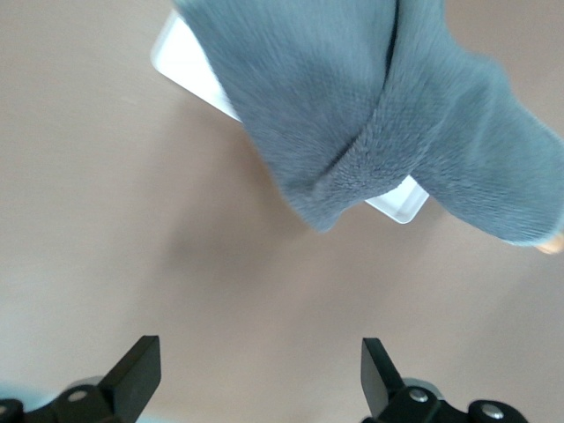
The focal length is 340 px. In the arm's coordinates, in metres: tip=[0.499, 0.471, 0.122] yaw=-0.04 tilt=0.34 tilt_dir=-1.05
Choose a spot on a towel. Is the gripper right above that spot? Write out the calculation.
Towel: at (355, 96)
Going straight down, the gripper lands at: (243, 239)
Gap right in the image: about 0.042 m
Gap up in the image: about 0.112 m
Image right, in the arm's axes = (cos(yaw), sin(yaw)) = (cos(-0.04), sin(-0.04)) = (0.999, -0.040)
Image up, in the arm's axes = (-sin(yaw), cos(yaw)) = (0.040, 0.999)
Move = gap right * image right + gap up * image up = 0.042 * (0.999, -0.040) + 0.112 * (0.040, 0.999) = (0.046, 0.110) m
Target = tip + move = (0.499, 0.471) + (0.046, 0.110) = (0.545, 0.581) m
Length of the move = sqrt(0.046^2 + 0.110^2) = 0.119 m
Lined up (within 0.02 m)? 0.119 >= 0.02, so no
